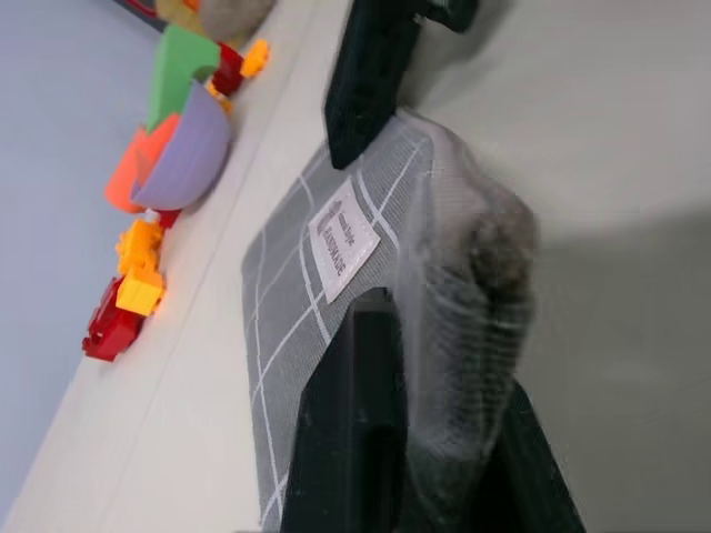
what depth is point (178, 220) at
[millimeters]
Approximately 470 millimeters.

Estimate how far from the lens point (270, 379) is. [millimeters]
Approximately 150 millimeters.

Of point (393, 179) and point (303, 428), which one is farther from the camera?
Point (393, 179).

how far past point (269, 484) is point (241, 71), depth-wise
[millimeters]
Approximately 328 millimeters.

how far away is point (191, 81) from the camera in this shot
[millimeters]
Approximately 411 millimeters.

